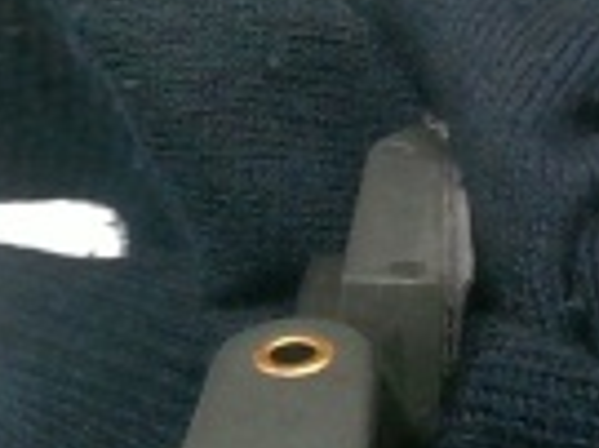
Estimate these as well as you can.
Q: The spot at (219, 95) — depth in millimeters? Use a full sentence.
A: From the lens, the spot at (219, 95) is about 104 millimetres away.
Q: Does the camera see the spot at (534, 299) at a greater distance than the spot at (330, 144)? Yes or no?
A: no
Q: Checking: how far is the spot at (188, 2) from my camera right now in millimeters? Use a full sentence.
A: The distance between the lens and the spot at (188, 2) is 106 millimetres.
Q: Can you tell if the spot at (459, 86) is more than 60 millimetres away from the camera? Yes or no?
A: yes
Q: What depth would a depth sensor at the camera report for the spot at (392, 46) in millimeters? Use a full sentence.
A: From where the picture was taken, the spot at (392, 46) is about 113 millimetres away.
